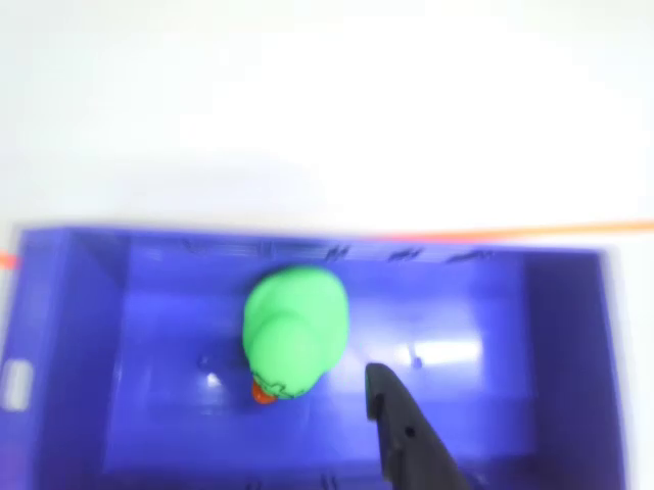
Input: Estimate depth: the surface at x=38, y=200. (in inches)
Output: 8.6
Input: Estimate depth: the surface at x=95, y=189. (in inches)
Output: 8.8
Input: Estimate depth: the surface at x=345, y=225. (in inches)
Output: 9.1
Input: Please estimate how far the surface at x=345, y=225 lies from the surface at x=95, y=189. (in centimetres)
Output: 16.0
